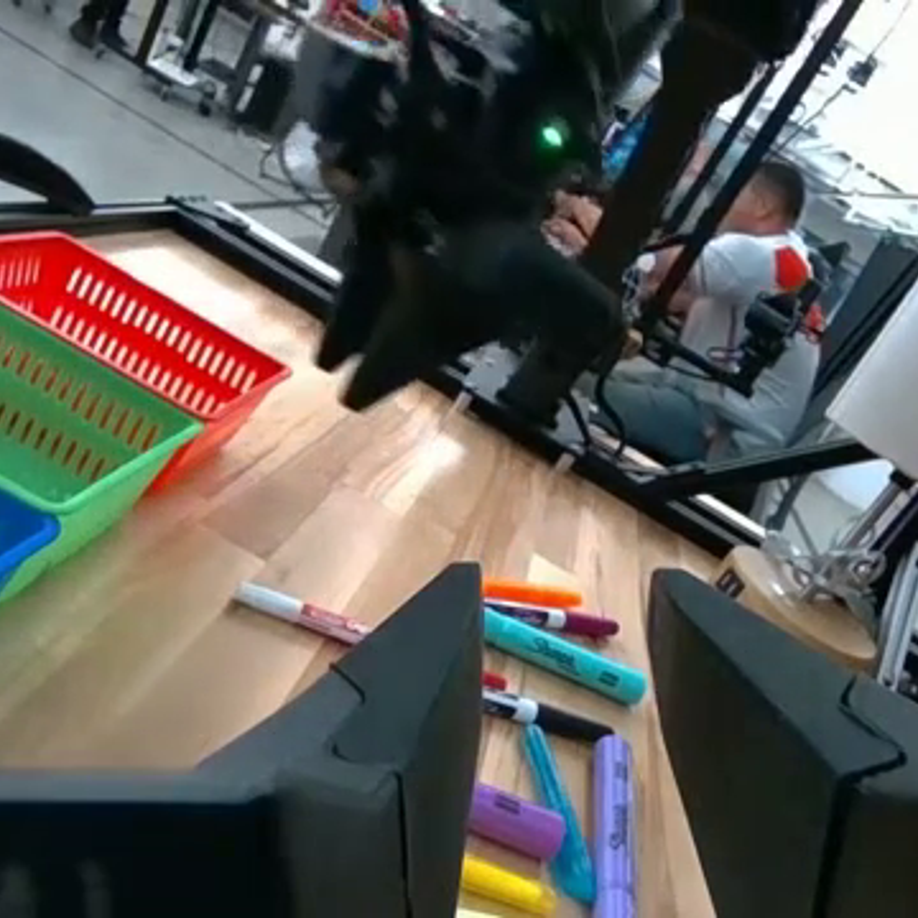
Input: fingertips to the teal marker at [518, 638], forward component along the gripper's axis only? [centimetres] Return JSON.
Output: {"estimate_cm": 29.2}
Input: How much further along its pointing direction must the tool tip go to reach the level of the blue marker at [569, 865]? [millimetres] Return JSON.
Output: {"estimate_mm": 157}
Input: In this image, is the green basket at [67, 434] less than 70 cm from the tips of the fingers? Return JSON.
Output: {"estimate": true}
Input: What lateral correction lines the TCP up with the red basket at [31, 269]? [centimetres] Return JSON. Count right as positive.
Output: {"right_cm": -26.8}
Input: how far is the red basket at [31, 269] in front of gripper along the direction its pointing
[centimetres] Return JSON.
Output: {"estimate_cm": 35.6}
